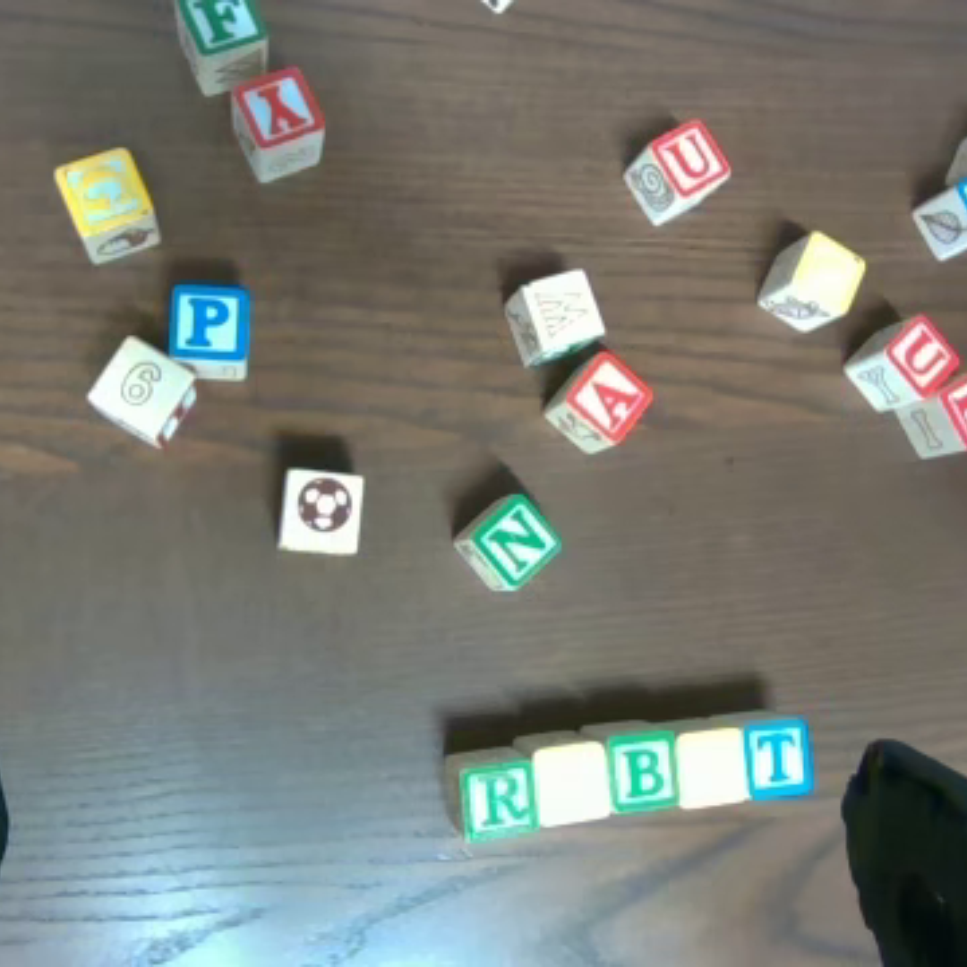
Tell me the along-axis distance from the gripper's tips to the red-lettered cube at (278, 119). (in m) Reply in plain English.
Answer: The gripper's remaining advance to be level with the red-lettered cube at (278, 119) is 0.315 m.
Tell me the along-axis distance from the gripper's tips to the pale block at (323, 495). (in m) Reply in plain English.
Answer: The gripper's remaining advance to be level with the pale block at (323, 495) is 0.233 m.
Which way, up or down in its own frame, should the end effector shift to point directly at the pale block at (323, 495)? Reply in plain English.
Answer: In the gripper's own frame, the vertical direction toward the pale block at (323, 495) is down.
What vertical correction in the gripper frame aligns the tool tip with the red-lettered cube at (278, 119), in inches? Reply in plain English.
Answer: The up/down move of the end effector in its own frame that lines it up with the red-lettered cube at (278, 119) is 1.9 in up.
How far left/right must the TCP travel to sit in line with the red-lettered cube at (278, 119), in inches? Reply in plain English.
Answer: The off-center distance of the red-lettered cube at (278, 119) from the gripper centerline is 2.3 in to the left.
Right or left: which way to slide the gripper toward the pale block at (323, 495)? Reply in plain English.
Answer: To bring the tool in line with the pale block at (323, 495), nudge it left.
